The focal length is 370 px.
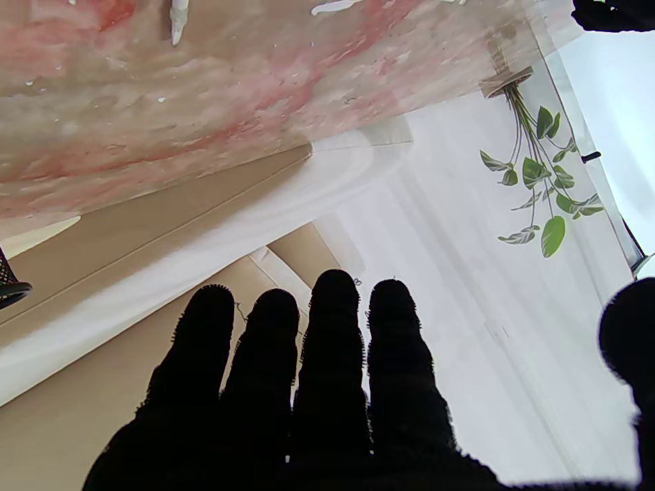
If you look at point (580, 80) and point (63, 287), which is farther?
point (580, 80)

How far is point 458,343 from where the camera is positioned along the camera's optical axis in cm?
70.6

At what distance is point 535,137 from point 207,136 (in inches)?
33.48

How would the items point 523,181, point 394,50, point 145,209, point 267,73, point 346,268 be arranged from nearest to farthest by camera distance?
point 267,73
point 394,50
point 145,209
point 346,268
point 523,181

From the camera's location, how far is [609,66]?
0.98 metres

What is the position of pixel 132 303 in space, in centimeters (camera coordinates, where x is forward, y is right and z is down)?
(47.6, -24.8, 7.4)

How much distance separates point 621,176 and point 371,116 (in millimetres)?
893

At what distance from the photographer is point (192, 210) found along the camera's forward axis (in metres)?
0.55

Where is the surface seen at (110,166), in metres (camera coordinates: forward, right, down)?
(0.370, -0.215, -0.079)

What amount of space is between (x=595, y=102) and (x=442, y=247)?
692mm

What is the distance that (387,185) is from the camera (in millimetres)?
729

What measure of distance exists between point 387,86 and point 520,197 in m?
0.55

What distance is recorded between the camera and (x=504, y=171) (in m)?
0.89

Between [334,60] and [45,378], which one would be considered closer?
[334,60]

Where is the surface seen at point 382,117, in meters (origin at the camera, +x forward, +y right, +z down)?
(0.688, 0.102, -0.237)

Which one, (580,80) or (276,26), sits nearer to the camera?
(276,26)

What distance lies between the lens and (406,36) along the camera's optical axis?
365 mm

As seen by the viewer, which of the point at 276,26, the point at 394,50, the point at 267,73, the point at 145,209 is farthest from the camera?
the point at 145,209

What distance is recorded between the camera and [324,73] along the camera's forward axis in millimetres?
372

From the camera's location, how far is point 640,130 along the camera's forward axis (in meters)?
1.01

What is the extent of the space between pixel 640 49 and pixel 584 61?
0.423 feet

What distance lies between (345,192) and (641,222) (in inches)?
40.26

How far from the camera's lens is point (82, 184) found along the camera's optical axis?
0.38 m
